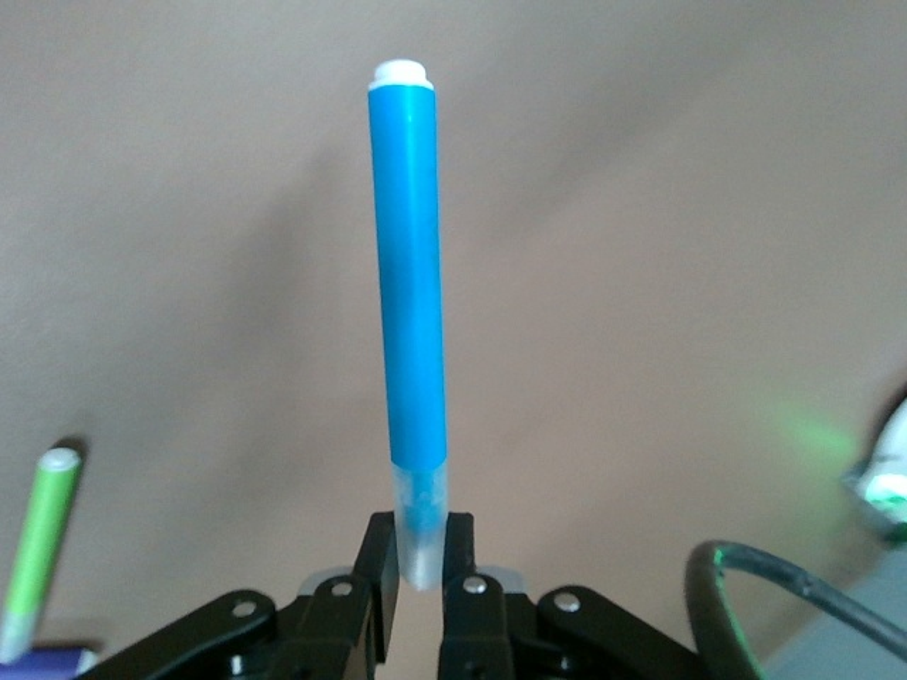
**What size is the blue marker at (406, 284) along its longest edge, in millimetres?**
About 135 mm

